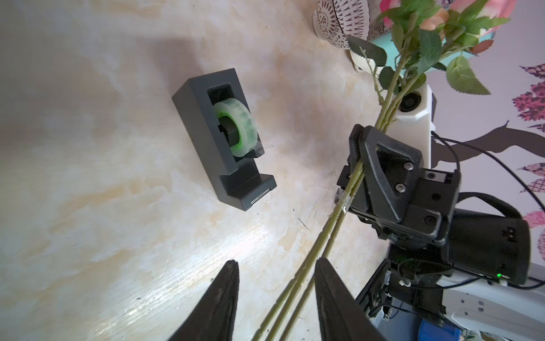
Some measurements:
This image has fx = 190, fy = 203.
Measured from the camera, is the spot at (401, 92) farther than the spot at (221, 225)?
Answer: nope
Checking: how far is the spot at (77, 39) from my camera right now? No need to be exact. Answer in a sentence.
Answer: From the lens, the spot at (77, 39) is about 14 cm away.
Range to the spot at (70, 328)? No need to be exact. Answer in a sentence.
Answer: From the viewpoint of this photo, the spot at (70, 328) is 14 cm away.
Tell me the distance from the viewpoint to the spot at (481, 23). No need to be exact. Answer in a sentence.
Answer: From where the picture was taken, the spot at (481, 23) is about 17 cm away.
How far is the spot at (283, 247) from me, looking through this camera? No need to be exact. Answer in a sentence.
Answer: Relative to the camera, the spot at (283, 247) sits at a depth of 28 cm.
Tell me if the spot at (221, 129) is beyond 30 cm from the camera.
Answer: nope
What's the as-the-crow-flies distance from the spot at (401, 92) to the spot at (77, 39)? No need to be exact. Answer in a sentence.
Answer: The estimated distance from the spot at (77, 39) to the spot at (401, 92) is 28 cm.
